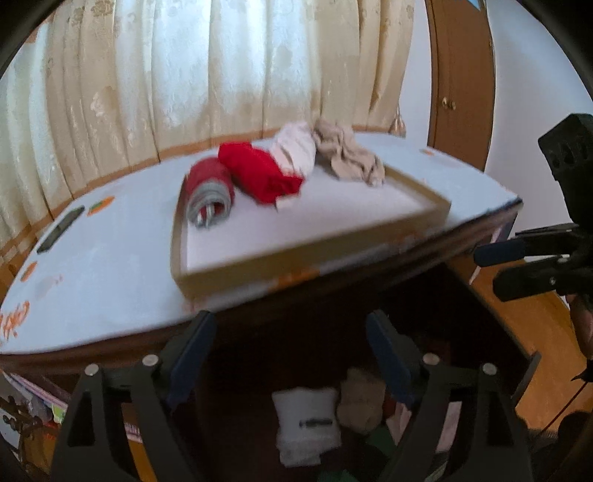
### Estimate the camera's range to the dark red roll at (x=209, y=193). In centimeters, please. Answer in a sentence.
The dark red roll at (x=209, y=193) lies at roughly 23 cm from the camera.

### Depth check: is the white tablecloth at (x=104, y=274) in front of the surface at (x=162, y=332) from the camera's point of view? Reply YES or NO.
NO

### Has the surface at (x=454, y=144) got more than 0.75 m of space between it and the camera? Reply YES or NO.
YES

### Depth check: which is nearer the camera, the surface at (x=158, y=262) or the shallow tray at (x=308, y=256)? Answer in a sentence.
The nearer to the camera, of the surface at (x=158, y=262) and the shallow tray at (x=308, y=256), is the shallow tray at (x=308, y=256).

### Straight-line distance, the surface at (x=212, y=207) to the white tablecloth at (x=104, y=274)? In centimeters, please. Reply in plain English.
Straight-line distance, the surface at (x=212, y=207) to the white tablecloth at (x=104, y=274): 15 cm.

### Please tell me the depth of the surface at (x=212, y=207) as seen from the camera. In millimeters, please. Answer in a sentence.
Relative to the camera, the surface at (x=212, y=207) sits at a depth of 238 mm.

